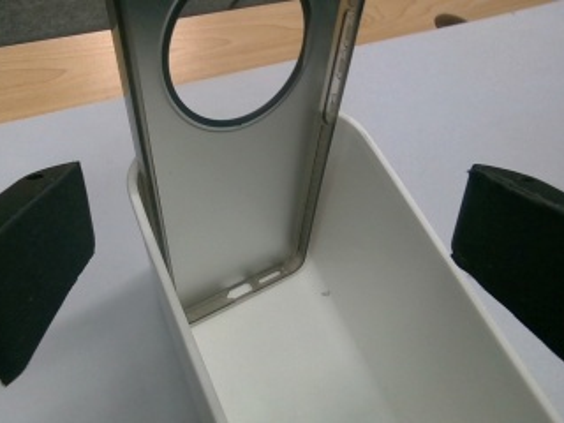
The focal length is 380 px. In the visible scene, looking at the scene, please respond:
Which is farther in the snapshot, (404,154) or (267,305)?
(404,154)

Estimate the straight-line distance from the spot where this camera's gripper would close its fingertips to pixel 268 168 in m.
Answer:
0.056

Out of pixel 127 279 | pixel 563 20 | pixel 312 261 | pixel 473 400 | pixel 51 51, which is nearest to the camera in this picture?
pixel 473 400

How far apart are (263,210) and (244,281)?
5.2 centimetres

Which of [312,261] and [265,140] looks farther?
[312,261]

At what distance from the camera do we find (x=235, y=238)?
181 mm

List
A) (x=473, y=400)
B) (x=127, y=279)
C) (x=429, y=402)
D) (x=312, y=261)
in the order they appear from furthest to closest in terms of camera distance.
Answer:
(x=312, y=261) → (x=127, y=279) → (x=429, y=402) → (x=473, y=400)

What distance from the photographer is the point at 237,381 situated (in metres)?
0.187

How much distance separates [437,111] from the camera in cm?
32.8

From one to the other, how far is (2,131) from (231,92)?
0.155 m

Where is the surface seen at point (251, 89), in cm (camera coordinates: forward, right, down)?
(29.0, -2.4, -9.3)

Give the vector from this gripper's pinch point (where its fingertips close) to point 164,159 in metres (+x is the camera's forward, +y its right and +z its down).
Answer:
(0.015, -0.034, -0.013)

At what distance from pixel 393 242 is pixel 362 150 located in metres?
0.040

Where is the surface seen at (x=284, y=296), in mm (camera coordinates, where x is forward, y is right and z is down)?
(214, 1, 48)

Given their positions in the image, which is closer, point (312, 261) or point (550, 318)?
point (550, 318)

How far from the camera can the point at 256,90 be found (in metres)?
0.291

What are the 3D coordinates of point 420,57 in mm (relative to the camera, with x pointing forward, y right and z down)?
(362, 126, -141)

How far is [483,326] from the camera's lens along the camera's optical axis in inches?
5.24

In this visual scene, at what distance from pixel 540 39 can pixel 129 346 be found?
48.9cm

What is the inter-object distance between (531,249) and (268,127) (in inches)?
3.80

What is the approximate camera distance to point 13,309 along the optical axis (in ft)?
0.200

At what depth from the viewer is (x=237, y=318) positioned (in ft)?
0.663

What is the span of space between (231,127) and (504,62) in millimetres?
362

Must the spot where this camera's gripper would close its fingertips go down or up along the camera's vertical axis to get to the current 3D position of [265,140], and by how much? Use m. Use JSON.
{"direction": "up", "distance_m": 0.024}

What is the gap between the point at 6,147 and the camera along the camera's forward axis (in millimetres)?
219

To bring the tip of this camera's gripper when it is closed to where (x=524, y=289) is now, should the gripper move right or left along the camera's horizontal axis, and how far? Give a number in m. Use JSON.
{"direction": "right", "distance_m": 0.053}

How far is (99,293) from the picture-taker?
19.2cm
